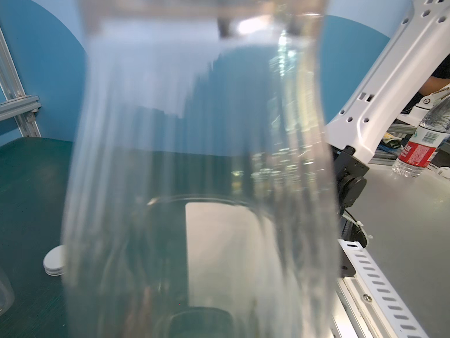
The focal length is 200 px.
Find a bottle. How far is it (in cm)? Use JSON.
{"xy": [436, 134], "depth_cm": 46.0}
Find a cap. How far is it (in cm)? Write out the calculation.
Pixel: (54, 260)
Edges: (53, 248), (54, 275)
Size in the image = sqrt((54 - 53)^2 + (275 - 248)^2) = 27 px
Actual size ≈ 3.4 cm
Distance = focal length * actual size / size in the image = 200 * 3.4 / 27 = 25.2 cm
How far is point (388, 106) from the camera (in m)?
0.240
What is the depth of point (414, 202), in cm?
46.3
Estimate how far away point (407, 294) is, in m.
0.275
